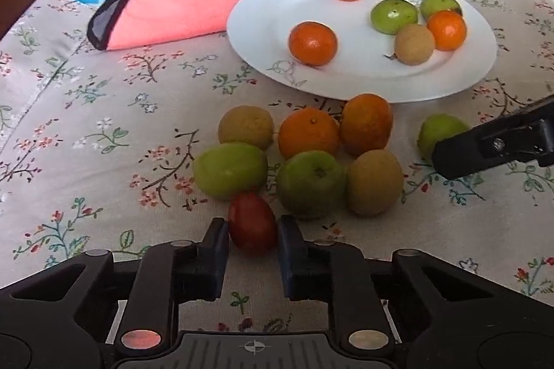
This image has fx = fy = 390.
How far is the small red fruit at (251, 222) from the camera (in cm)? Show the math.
Actual size ≈ 2.7 cm
Opposite edges: (246, 193), (258, 255)
Size in the image = √((258 − 246)² + (255 − 193)²) = 63 px
Depth = focal length × actual size / size in the image = 390 × 2.7 / 63 = 16.7 cm
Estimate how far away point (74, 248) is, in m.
0.174
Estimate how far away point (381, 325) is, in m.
0.064
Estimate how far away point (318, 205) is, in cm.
15.9
